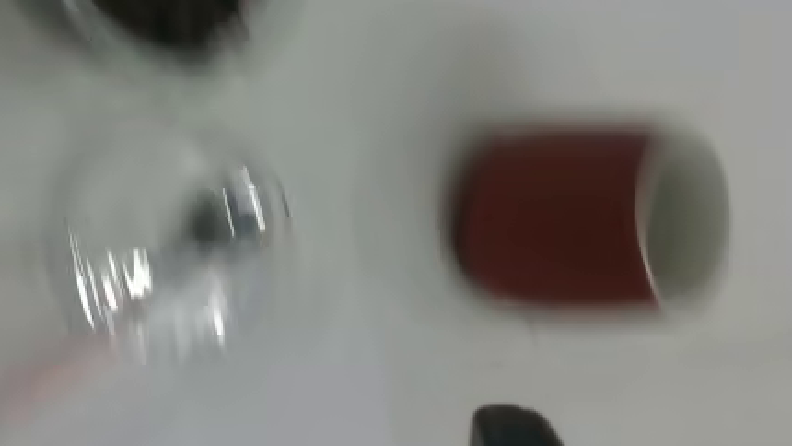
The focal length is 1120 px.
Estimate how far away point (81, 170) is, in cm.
36.1
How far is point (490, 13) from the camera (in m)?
0.514
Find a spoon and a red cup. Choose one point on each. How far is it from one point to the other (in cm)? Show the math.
Spoon: at (232, 222), depth ~ 40.5 cm
Red cup: at (571, 216), depth ~ 44.8 cm
Difference in the image plane ~ 13.3 cm
Depth difference = 44.8 - 40.5 = 4.3 cm
Straight-line distance = sqrt(difference in the image plane**2 + depth difference**2) = sqrt(13.3**2 + 4.3**2) = 14.0 cm
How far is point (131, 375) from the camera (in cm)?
37.7
